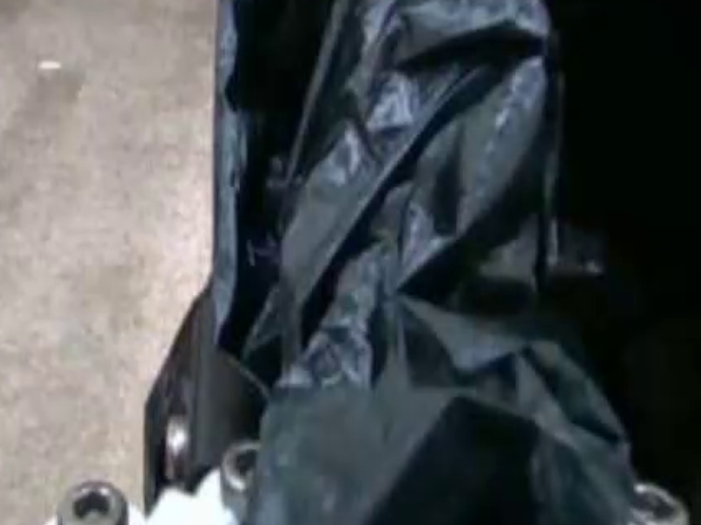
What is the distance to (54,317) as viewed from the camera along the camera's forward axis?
0.579 metres

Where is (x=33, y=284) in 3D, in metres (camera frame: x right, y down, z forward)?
(-0.245, 0.013, 0.596)

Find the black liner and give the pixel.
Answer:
[419,230]

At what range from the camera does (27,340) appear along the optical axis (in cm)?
56.0

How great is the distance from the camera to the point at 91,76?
2.571 feet

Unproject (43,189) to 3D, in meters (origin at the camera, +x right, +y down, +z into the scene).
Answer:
(-0.265, -0.048, 0.666)

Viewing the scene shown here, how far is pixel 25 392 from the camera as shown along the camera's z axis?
0.531m

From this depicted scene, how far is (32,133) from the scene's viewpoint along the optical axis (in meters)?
0.708

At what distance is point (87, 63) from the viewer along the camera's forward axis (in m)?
0.795

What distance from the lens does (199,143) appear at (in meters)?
0.736

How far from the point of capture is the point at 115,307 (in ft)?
1.958
